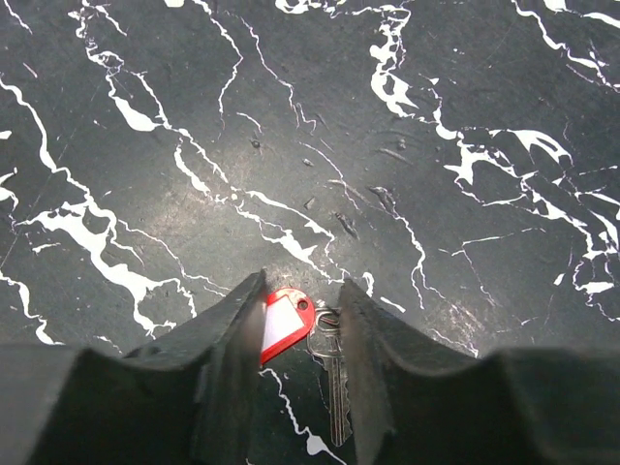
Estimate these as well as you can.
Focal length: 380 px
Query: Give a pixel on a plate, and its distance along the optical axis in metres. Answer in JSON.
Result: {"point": null, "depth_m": null}
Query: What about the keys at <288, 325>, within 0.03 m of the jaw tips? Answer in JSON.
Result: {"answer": true}
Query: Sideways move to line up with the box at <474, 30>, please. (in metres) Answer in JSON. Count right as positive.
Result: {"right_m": null}
